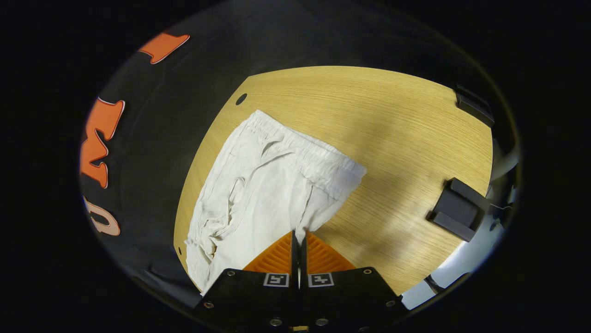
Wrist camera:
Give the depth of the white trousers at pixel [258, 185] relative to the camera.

approximately 23.8 cm

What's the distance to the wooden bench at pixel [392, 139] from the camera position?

approximately 15.8 cm

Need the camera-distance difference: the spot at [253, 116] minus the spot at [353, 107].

approximately 11.6 cm

